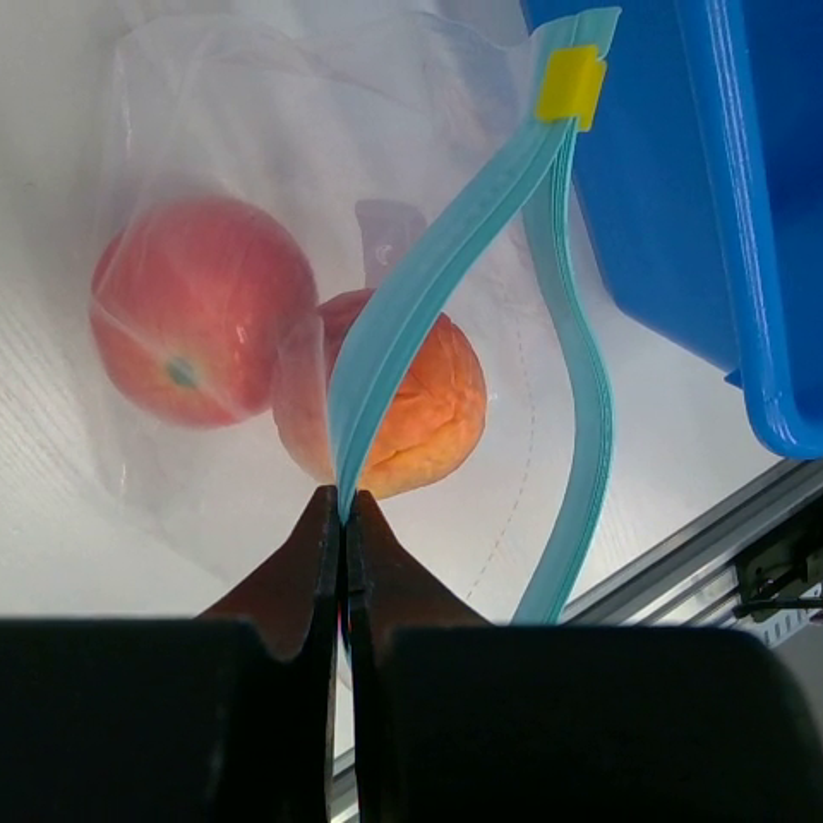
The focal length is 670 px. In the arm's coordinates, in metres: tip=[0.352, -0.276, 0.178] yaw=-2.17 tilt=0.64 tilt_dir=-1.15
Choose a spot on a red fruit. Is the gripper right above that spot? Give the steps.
Red fruit: pixel (204, 283)
Spot straight below the gripper: (260, 397)
Gap right in the image ≈ -0.016 m
Gap up in the image ≈ 0.038 m
Image right, in the arm's axes = (cos(yaw), sin(yaw)) = (cos(-2.17), sin(-2.17)) = (-0.564, -0.826)
Image up, in the arm's axes = (-sin(yaw), cos(yaw)) = (0.826, -0.564)
Move = gap right * image right + gap up * image up = -0.016 * (-0.564, -0.826) + 0.038 * (0.826, -0.564) = (0.040, -0.008) m
Goal = tip + move = (0.352, -0.276) + (0.040, -0.008) = (0.392, -0.284) m
Length of the move = sqrt(0.040^2 + (-0.008)^2) = 0.041 m
Lined up (within 0.02 m)? 0.041 >= 0.02, so no
